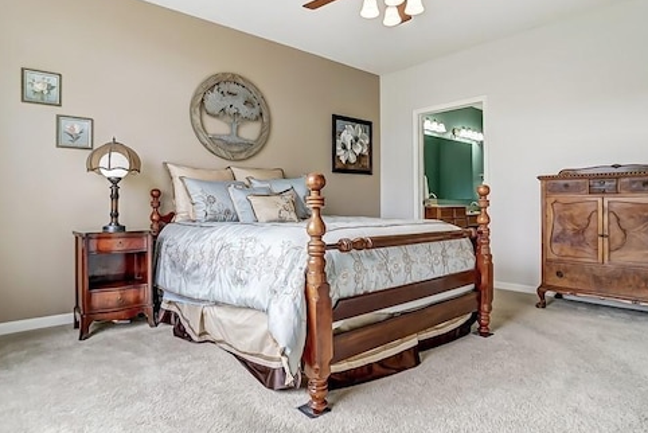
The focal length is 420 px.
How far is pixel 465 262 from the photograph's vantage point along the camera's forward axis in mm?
2802

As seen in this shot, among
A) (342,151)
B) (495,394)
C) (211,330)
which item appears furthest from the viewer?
(342,151)

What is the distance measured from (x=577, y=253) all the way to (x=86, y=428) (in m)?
3.56

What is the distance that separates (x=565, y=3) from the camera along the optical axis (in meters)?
3.55

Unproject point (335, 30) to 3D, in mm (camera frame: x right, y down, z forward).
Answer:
(117, -1878, 4138)

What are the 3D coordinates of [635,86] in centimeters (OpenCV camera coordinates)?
(269, -112, 352)

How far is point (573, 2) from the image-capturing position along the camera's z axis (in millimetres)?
3530

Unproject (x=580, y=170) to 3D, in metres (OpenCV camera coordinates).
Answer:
(2.25, -0.41, 3.59)

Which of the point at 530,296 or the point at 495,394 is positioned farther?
the point at 530,296

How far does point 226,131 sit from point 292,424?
306cm

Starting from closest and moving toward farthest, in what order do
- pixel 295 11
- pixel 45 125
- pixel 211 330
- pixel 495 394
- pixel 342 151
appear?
1. pixel 495 394
2. pixel 211 330
3. pixel 45 125
4. pixel 295 11
5. pixel 342 151

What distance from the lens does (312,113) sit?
15.9 feet

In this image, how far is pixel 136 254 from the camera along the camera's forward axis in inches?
130

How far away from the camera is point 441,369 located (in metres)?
2.26

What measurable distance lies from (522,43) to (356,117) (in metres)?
2.04

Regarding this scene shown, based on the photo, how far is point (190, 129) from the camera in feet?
12.7

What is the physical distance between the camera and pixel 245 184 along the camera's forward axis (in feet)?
11.7

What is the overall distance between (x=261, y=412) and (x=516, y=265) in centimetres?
341

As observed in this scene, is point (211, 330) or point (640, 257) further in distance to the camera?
point (640, 257)

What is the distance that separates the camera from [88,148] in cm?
330

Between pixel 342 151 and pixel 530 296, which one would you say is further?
pixel 342 151

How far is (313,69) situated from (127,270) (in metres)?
3.00

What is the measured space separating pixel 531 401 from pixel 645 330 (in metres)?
1.74
